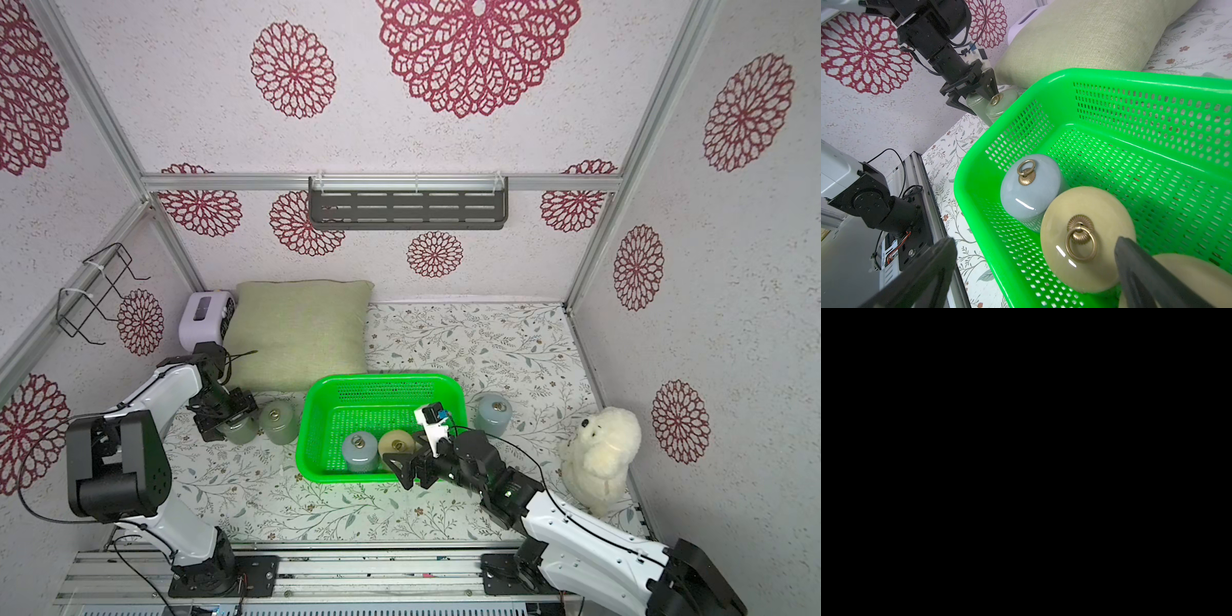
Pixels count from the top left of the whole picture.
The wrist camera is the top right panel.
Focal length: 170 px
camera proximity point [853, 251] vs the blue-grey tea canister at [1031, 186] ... The blue-grey tea canister at [1031, 186].
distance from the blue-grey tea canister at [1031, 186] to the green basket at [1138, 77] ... 7.2 in.
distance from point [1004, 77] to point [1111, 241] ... 18.2 in.
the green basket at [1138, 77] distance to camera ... 8.2 in.
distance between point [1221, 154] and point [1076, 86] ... 8.0 in.
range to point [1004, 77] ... 19.1 in.
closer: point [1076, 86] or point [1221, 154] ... Point [1221, 154].
